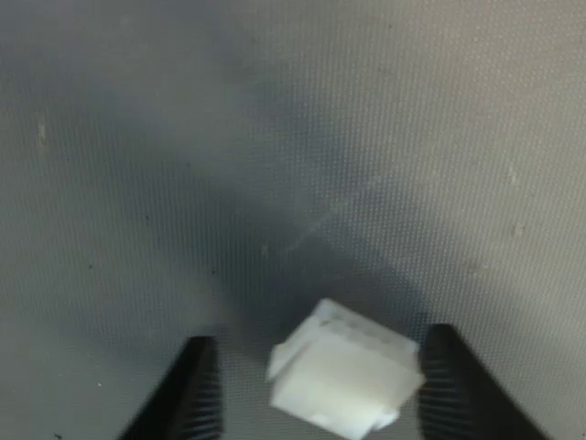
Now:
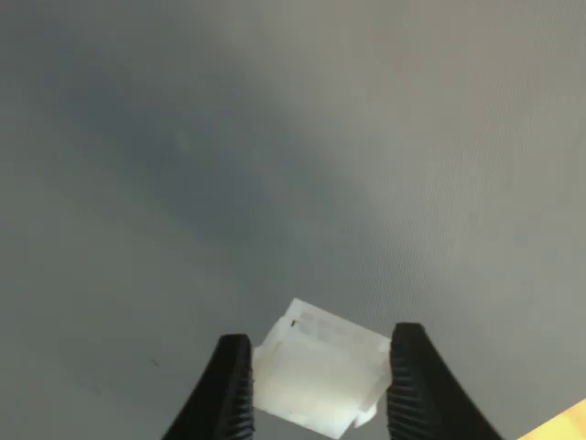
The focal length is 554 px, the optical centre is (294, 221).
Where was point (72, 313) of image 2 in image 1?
out of view
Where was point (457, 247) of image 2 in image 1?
[497, 274]
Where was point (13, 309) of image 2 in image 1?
out of view
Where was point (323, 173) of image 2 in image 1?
[280, 173]
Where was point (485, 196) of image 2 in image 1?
[539, 197]
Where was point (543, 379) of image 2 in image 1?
out of view
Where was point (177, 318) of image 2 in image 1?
[92, 387]
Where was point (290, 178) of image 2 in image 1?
[230, 183]
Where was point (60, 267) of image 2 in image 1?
out of view
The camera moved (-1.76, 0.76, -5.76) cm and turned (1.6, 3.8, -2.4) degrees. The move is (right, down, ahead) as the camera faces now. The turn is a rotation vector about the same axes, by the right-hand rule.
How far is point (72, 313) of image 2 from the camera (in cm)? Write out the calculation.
In image 1: out of view, so can't triangulate
Estimated depth ≈ 17.6 cm
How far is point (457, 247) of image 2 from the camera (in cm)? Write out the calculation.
In image 1: (497, 274)
Lens distortion: small
With the camera's turn undone = (497, 274) rotated by (-1.6, -3.8, 2.4) degrees = (454, 296)
Parallax in y = 296 - 247 = 49 px
Pixels from centre = 296 - 221 = 75 px
Depth = (focal length · move down - pixels from centre · move ahead) / parallax = (554 · 0.76 - 75 · (-5.76)) / 49 = (421.04 - (-432)) / 49 = 853.04 / 49 = 17.4 cm
